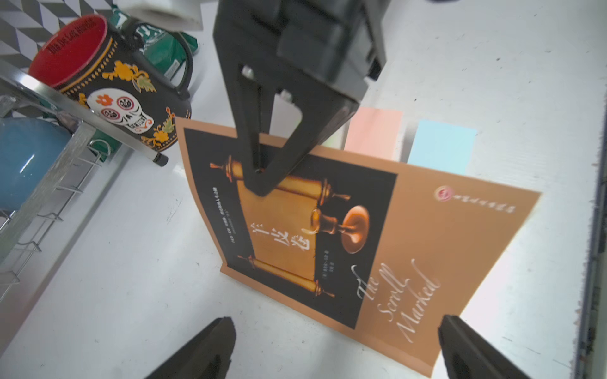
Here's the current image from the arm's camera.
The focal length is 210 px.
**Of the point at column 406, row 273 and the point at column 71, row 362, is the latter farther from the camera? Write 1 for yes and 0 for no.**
1

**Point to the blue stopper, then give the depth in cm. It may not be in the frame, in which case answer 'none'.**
none

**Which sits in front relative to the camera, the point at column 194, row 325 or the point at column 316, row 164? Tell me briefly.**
That's the point at column 316, row 164.

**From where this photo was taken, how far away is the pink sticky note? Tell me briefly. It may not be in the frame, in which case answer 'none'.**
23.3 cm, roughly.

